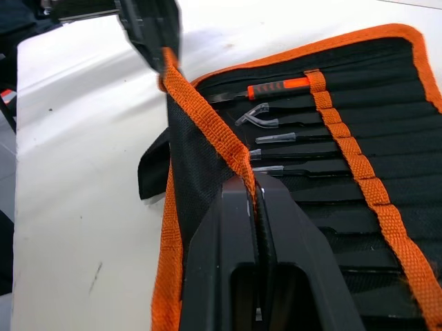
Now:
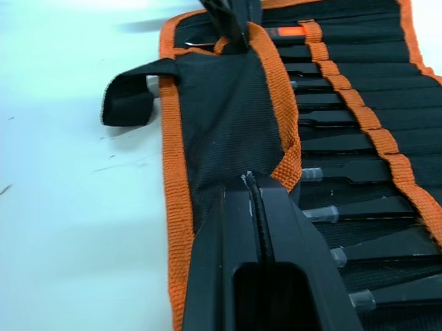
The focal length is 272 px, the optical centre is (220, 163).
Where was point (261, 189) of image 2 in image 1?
on the gripper
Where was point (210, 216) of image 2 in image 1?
on the gripper
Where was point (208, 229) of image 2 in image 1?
on the gripper
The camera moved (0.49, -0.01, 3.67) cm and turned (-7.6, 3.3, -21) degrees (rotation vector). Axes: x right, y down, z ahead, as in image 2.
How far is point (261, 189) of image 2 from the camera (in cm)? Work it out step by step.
Match in image 1: it moves with the camera, so can't triangulate
Depth ≈ 8.0 cm
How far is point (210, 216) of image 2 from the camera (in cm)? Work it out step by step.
Match in image 1: it moves with the camera, so can't triangulate
Depth ≈ 7.5 cm
